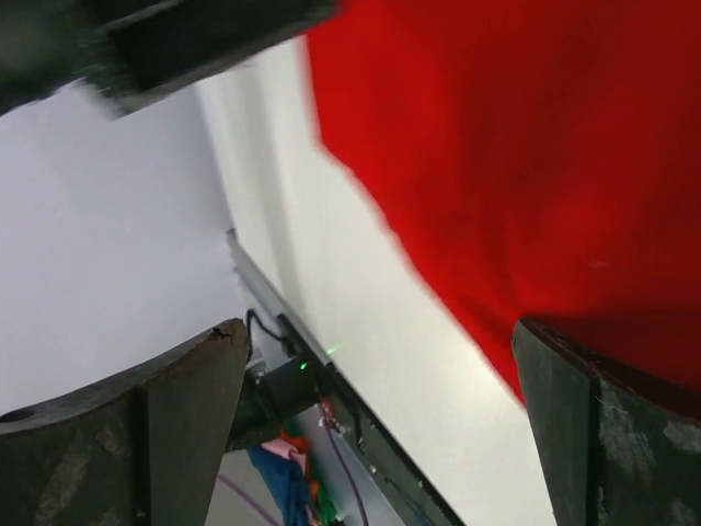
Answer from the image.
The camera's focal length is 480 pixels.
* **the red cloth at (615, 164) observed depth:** 13 cm.
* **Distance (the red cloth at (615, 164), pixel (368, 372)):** 35 cm.
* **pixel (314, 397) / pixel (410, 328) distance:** 30 cm.
